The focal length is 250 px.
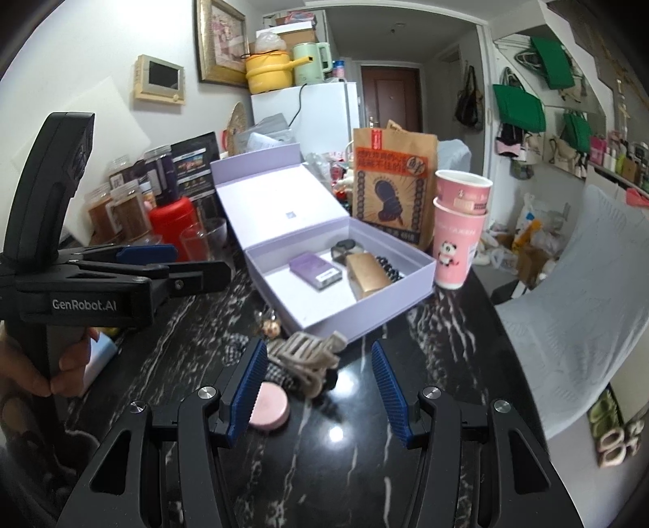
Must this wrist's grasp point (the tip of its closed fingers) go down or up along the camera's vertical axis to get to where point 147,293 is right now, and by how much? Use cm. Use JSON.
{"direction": "up", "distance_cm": 3.0}

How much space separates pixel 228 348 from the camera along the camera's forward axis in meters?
0.274

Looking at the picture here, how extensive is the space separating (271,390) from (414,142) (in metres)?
0.407

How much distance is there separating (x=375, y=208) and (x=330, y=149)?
0.775 meters

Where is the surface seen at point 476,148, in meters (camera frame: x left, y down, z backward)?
(-1.395, -1.145, -1.691)

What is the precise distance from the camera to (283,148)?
0.538m

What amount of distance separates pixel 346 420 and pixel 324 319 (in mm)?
109

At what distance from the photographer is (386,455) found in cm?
18.2

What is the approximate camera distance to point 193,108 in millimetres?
673

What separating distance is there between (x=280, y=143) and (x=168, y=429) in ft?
2.444

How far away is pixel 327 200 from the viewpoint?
0.511 m

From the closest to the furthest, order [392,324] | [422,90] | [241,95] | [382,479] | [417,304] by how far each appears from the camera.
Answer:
[382,479], [392,324], [417,304], [241,95], [422,90]

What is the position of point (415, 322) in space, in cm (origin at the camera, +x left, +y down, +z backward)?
(-13.1, 6.1, -32.0)

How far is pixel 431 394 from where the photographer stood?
75 millimetres

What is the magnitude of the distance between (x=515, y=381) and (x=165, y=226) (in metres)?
0.598

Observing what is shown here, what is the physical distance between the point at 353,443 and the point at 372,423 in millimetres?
28

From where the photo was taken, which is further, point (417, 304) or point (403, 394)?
point (417, 304)

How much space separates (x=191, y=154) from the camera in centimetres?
46.3

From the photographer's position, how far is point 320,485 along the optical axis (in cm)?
16.4

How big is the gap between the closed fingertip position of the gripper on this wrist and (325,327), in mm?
140

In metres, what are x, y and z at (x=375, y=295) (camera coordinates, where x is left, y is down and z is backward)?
(-0.065, 0.021, -0.289)

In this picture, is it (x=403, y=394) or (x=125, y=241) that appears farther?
(x=125, y=241)

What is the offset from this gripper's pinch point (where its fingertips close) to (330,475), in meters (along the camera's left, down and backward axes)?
(-0.009, 0.141, -0.043)

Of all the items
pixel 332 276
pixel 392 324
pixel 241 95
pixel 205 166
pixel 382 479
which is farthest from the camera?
pixel 241 95

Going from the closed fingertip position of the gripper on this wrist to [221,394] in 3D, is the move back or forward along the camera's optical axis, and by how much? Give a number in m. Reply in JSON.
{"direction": "back", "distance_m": 0.051}

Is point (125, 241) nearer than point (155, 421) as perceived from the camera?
No

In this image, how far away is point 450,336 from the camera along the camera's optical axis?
0.946 ft
